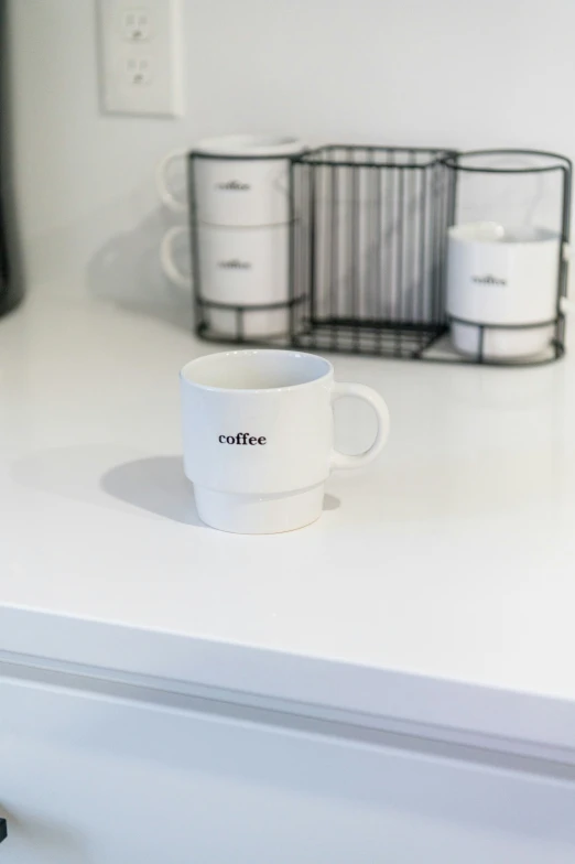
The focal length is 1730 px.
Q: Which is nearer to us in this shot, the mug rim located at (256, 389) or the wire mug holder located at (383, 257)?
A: the mug rim
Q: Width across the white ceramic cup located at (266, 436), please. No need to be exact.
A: 11 cm
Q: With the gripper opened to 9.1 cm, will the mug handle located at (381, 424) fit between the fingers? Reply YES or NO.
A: YES
